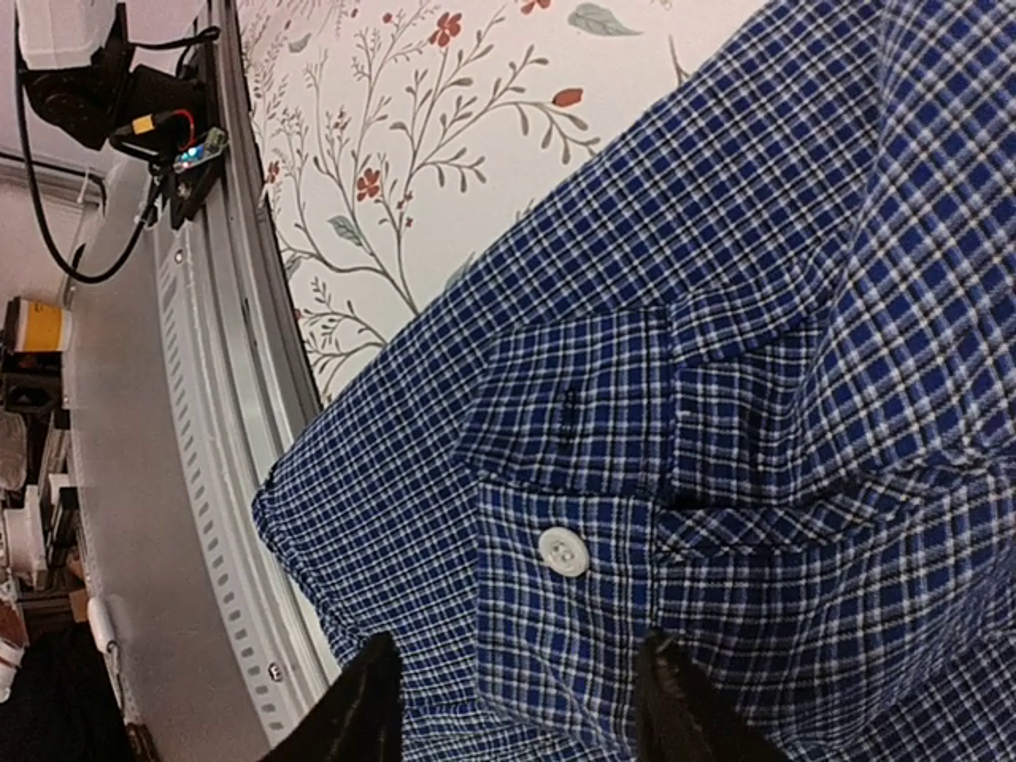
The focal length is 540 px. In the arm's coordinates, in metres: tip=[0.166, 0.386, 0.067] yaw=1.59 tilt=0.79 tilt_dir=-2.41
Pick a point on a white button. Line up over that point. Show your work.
White button: at (562, 551)
Spot straight below the gripper: (571, 623)
Error right in the picture: about -0.001 m
Error up in the picture: about 0.017 m
Picture right, in the arm's axes = (cos(yaw), sin(yaw)) = (cos(1.59), sin(1.59)) = (-0.019, 1.000)
Picture up, in the arm's axes = (-sin(yaw), cos(yaw)) = (-1.000, -0.019)
Move = error right * picture right + error up * picture up = -0.001 * (-0.019, 1.000) + 0.017 * (-1.000, -0.019) = (-0.017, -0.001) m
New position = tip + move = (0.166, 0.386) + (-0.017, -0.001) = (0.149, 0.385) m
Distance to move = sqrt((-0.017)^2 + (-0.001)^2) = 0.017 m
Lined up to begin with (within 0.02 m)? 0.017 < 0.02, so yes
